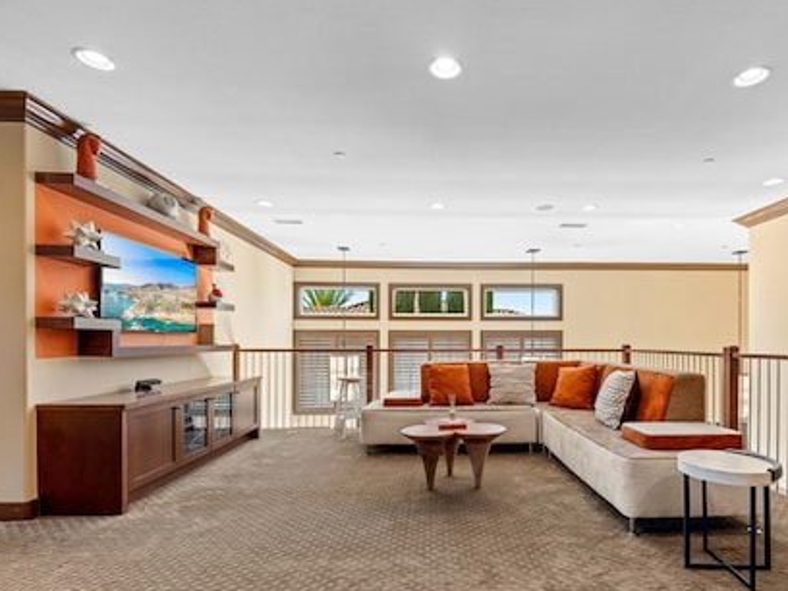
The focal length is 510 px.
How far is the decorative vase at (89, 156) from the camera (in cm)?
357.4
